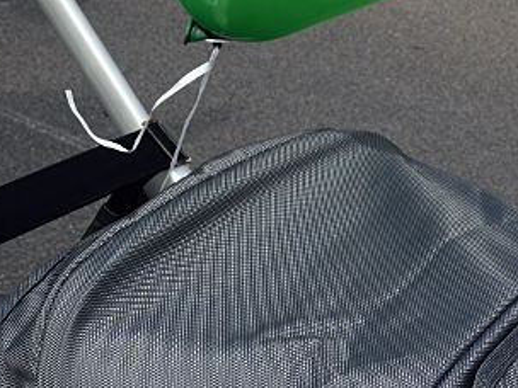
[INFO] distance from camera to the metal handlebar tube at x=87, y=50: 134.6 cm
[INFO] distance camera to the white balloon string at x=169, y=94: 129.5 cm
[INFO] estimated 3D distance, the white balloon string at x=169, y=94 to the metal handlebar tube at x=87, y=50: 7.5 cm
